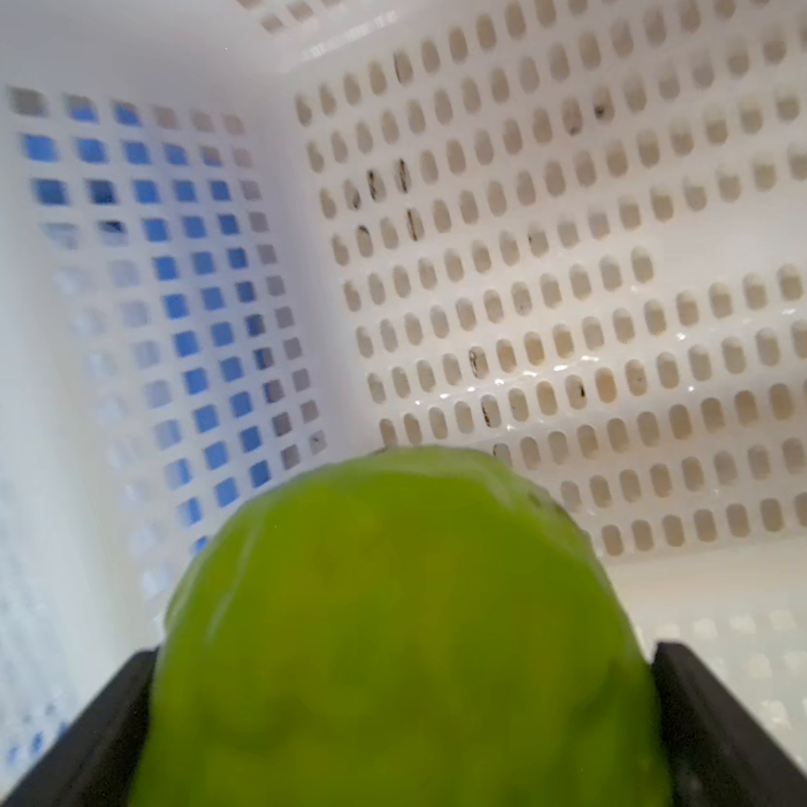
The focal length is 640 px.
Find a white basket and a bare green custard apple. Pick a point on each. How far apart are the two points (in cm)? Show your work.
White basket: at (679, 206), depth ≈ 19.5 cm
Bare green custard apple: at (404, 749), depth ≈ 6.6 cm
Gap in the image plane ≈ 11.4 cm
Depth gap = 19.5 - 6.6 = 12.9 cm
Straight-line distance = √(gap in the image plane² + depth gap²) = √(11.4² + 12.9²) = 17.2 cm
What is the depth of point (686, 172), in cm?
19.4
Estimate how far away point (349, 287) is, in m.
0.228
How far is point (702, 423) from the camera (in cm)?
20.0
